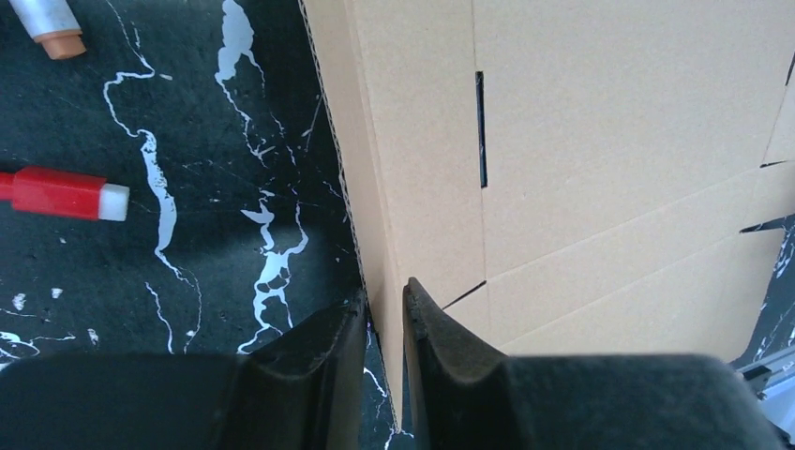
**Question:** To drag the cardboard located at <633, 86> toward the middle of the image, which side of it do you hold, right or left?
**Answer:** left

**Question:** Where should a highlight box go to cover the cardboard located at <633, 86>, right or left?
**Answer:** right

